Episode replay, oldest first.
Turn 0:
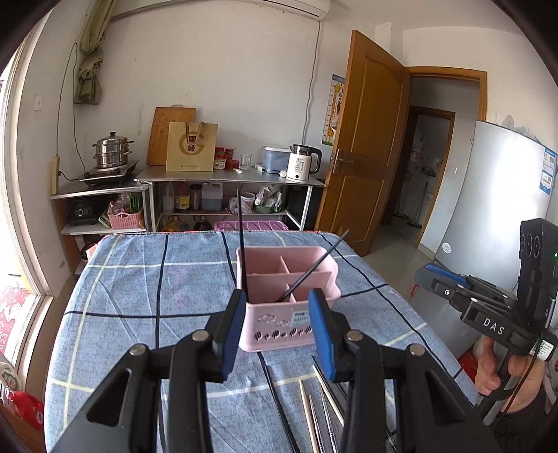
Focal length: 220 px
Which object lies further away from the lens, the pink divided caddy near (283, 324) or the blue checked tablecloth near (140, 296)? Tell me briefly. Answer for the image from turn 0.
The blue checked tablecloth, I'd say.
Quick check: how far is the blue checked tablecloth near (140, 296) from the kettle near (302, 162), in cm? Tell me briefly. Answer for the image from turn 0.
117.5 centimeters or so.
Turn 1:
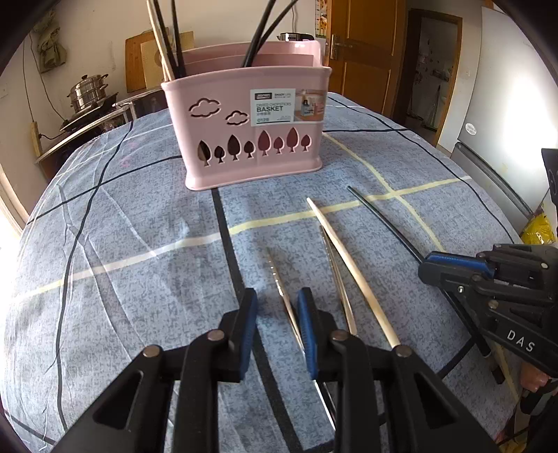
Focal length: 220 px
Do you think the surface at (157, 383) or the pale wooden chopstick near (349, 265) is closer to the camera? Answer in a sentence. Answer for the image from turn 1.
The closer one is the surface at (157, 383).
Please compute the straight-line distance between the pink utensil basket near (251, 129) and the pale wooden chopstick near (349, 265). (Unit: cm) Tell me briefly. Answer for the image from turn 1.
Just about 13.7 centimeters.
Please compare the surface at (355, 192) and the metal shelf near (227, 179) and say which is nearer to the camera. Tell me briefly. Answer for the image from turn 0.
The metal shelf near (227, 179), I think.
